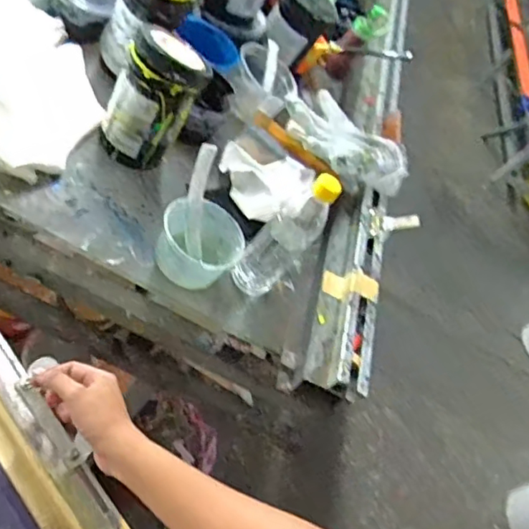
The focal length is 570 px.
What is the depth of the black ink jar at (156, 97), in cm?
84.0
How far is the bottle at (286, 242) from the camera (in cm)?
79.4
